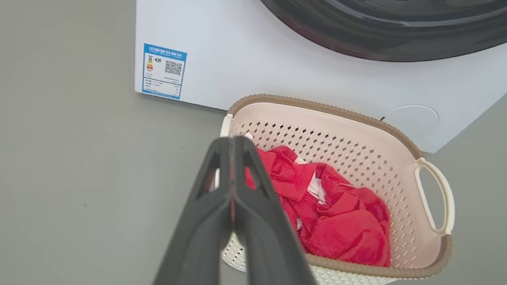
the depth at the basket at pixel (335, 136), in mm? 537 millimetres
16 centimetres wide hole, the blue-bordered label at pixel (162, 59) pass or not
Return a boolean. true
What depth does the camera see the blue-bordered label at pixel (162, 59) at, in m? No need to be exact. 0.53 metres
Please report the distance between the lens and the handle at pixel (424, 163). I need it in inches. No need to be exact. 19 inches
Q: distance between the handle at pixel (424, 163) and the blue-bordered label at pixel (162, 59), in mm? 410 millimetres
